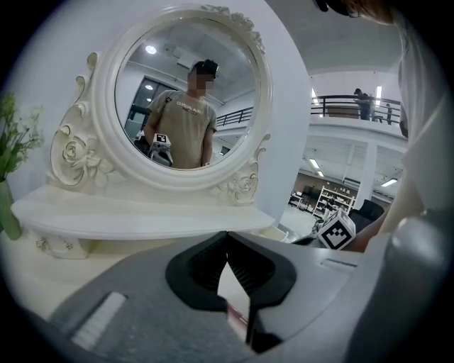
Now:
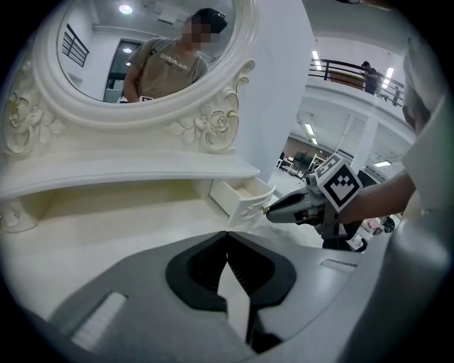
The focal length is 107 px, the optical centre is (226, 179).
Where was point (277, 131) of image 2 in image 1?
[286, 179]
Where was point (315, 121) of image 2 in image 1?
[319, 155]
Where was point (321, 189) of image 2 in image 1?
[319, 237]
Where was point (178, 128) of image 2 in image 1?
[217, 191]
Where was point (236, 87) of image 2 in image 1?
[257, 156]
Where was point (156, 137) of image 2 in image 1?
[201, 197]
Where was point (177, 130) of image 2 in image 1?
[216, 192]
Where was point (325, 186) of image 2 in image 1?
[322, 235]
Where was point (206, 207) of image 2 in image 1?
hidden
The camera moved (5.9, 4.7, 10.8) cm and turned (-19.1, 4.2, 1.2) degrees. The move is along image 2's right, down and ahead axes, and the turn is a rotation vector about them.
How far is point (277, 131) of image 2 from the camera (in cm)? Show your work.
In image 1: (286, 179)
Lens distortion: too large to triangulate
Depth ≈ 57.1 cm
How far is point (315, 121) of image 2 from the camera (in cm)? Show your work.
In image 1: (319, 155)
Lens distortion: too large to triangulate
Depth ≈ 291.5 cm
